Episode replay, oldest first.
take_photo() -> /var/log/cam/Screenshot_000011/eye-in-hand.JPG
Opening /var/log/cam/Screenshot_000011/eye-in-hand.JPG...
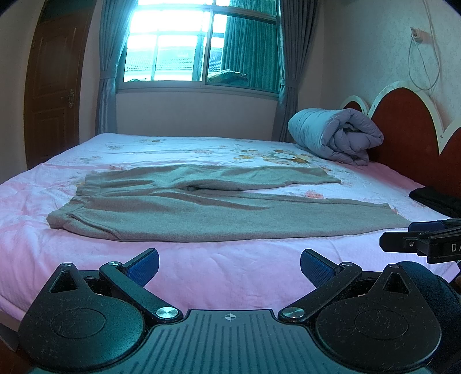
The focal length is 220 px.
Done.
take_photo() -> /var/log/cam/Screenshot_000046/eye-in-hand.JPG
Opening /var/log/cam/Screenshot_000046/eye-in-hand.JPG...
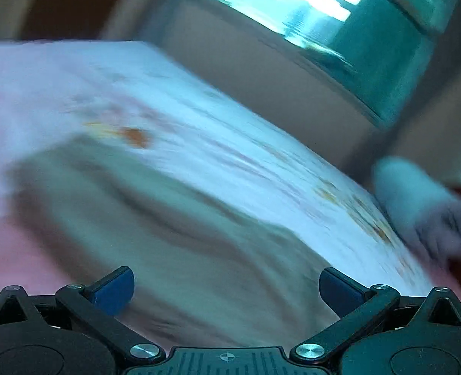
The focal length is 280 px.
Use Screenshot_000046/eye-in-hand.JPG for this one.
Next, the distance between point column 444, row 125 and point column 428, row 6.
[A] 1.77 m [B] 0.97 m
[B] 0.97 m
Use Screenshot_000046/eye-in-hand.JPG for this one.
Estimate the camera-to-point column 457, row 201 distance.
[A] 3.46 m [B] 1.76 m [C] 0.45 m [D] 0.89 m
[D] 0.89 m
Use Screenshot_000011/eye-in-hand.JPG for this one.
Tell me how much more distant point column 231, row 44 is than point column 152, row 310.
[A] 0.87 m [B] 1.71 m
[B] 1.71 m
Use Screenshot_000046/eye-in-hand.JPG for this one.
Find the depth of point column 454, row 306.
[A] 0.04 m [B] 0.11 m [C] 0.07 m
[C] 0.07 m
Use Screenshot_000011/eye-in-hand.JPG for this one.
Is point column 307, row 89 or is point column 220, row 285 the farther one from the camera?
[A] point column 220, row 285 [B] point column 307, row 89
[B] point column 307, row 89
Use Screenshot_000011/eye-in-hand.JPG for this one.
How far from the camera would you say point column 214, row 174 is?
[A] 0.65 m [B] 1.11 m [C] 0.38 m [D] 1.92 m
[A] 0.65 m
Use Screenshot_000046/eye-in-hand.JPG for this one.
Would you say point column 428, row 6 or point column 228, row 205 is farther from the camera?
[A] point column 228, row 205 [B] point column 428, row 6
[B] point column 428, row 6
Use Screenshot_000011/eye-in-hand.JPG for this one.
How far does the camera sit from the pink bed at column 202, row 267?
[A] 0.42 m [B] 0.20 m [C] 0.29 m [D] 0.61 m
[C] 0.29 m
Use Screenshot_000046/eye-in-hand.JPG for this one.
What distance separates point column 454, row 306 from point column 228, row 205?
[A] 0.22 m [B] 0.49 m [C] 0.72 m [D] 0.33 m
[D] 0.33 m
